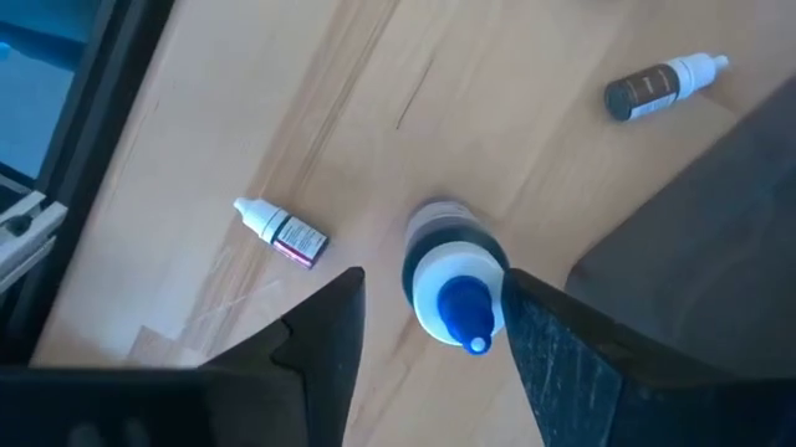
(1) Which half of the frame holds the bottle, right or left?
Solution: right
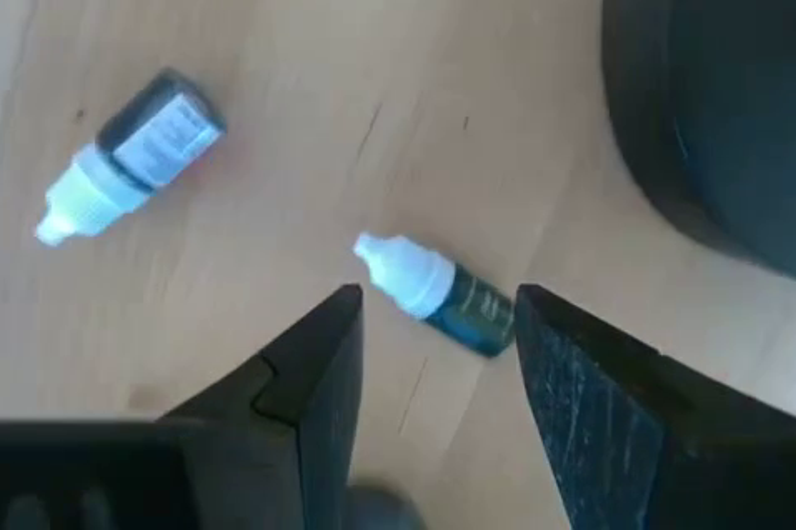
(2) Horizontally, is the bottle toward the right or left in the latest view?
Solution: left
